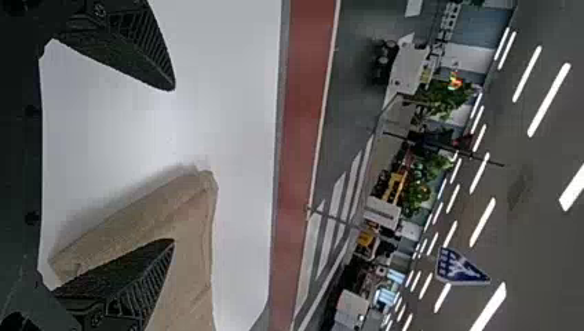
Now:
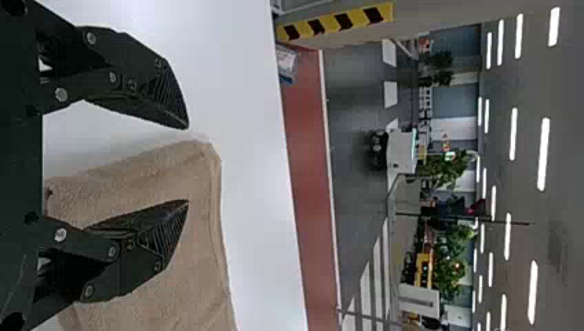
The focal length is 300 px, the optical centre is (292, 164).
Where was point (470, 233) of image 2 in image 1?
[446, 164]
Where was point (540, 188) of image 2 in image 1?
[529, 134]
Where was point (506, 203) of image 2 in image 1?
[490, 143]
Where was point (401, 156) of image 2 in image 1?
[406, 74]
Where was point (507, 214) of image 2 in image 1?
[487, 153]
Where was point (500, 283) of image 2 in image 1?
[456, 212]
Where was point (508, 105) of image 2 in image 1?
[533, 43]
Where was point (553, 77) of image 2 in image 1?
out of view
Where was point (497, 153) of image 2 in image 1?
[501, 93]
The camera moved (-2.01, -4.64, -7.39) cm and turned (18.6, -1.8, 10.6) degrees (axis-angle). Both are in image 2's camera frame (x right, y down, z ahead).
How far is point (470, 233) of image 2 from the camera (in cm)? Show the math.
Same point in image 1: (446, 164)
Lens distortion: small
Without the rotation = (446, 164) rotated by (-18.6, 1.8, -10.6) degrees = (471, 233)
Shift in x = 471 − 470 = 1 px, too small to triangulate
Depth ≈ 1181.5 cm
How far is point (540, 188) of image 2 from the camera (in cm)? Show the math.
Same point in image 1: (529, 134)
Lens distortion: small
Without the rotation = (529, 134) rotated by (-18.6, 1.8, -10.6) degrees = (543, 187)
Shift in x = 543 − 540 = 3 px, too small to triangulate
Depth ≈ 523.7 cm
